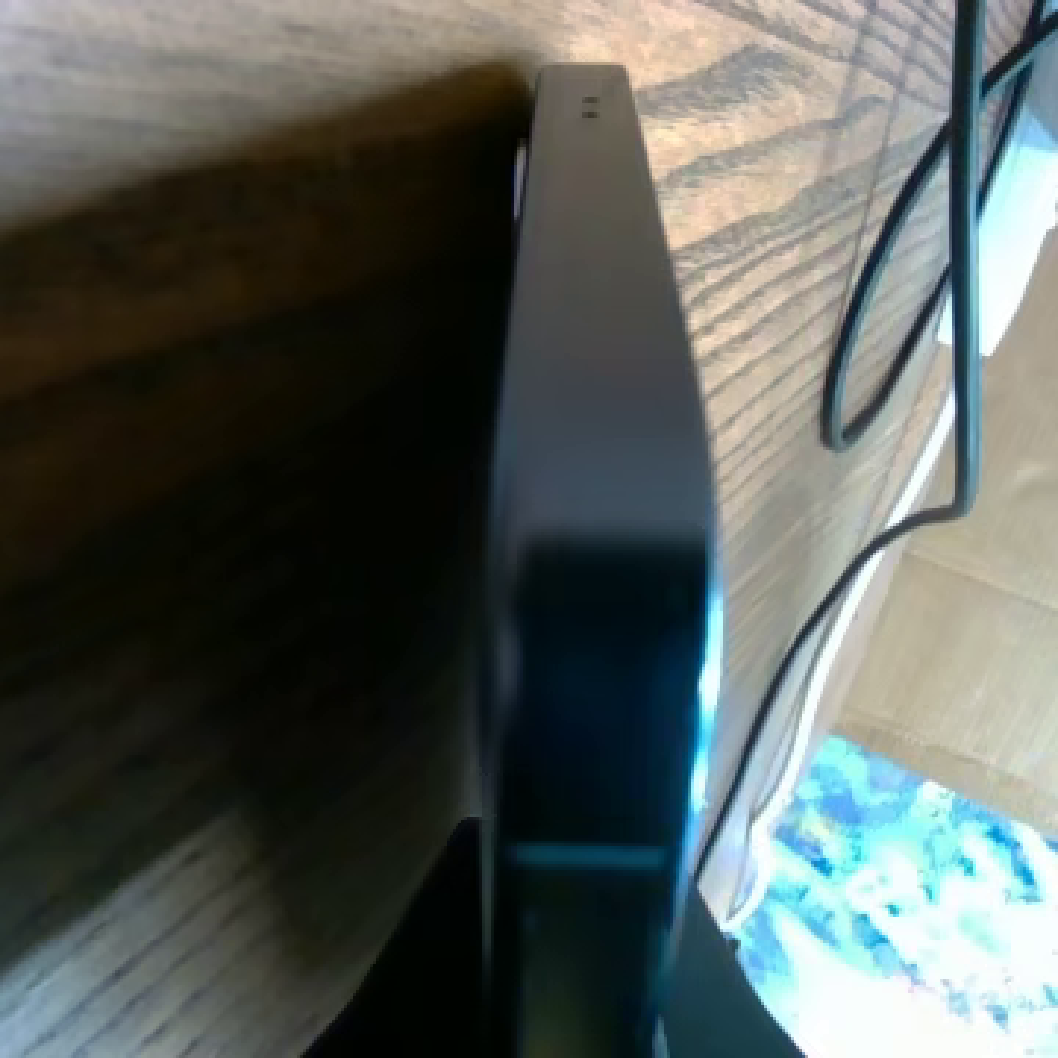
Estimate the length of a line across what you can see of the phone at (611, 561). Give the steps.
Actual size ≈ 1.1 cm
Edges: (486, 561), (715, 561)
Size in the image = 715 - 486 = 229 px
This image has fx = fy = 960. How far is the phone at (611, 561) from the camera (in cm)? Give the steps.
Depth = focal length × actual size / size in the image = 960 × 1.1 / 229 = 4.6 cm
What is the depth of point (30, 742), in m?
0.066
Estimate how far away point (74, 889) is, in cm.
7.5
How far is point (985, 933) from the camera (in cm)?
99.6
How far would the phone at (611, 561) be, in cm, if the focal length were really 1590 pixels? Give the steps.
Depth = focal length × actual size / size in the image = 1590 × 1.1 / 229 = 7.6 cm
